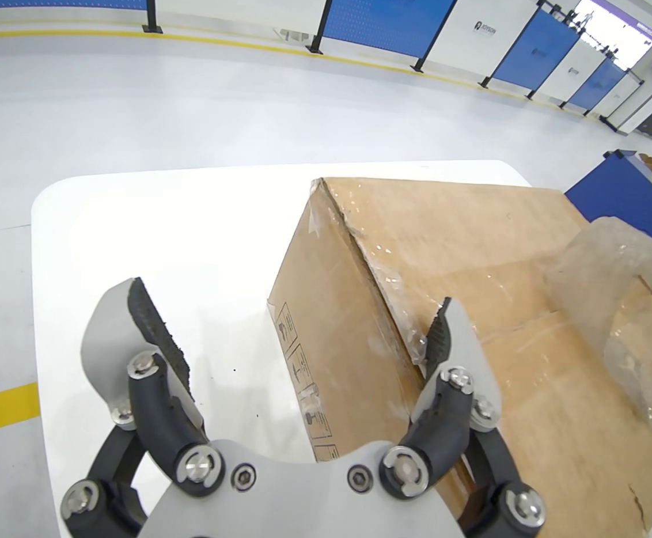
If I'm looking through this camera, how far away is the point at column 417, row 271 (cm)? About 15.1 centimeters
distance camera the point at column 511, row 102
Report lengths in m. About 4.257 meters
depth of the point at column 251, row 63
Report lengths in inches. About 84.6 inches
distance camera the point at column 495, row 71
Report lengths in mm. About 4008 millimeters
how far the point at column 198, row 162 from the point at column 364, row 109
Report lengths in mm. About 1580 millimeters
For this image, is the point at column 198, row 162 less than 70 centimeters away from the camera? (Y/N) N
